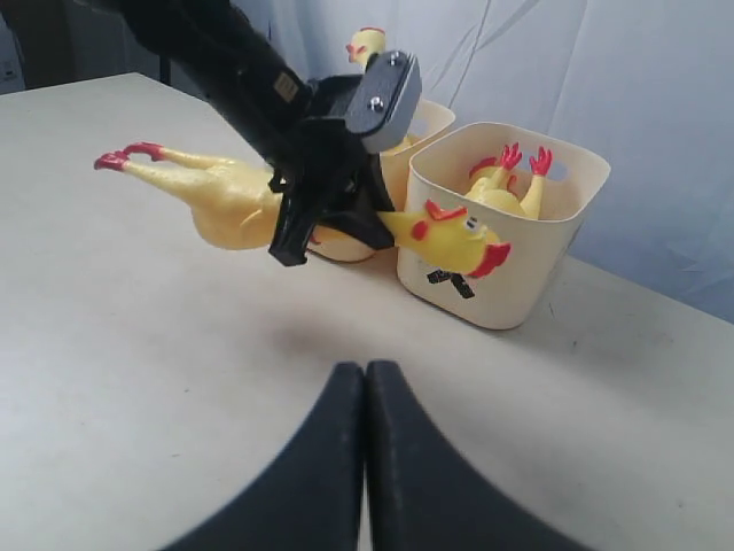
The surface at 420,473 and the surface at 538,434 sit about 18 inches from each other.
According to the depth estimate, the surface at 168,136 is 35 inches from the camera.
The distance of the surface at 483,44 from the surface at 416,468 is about 35 inches.
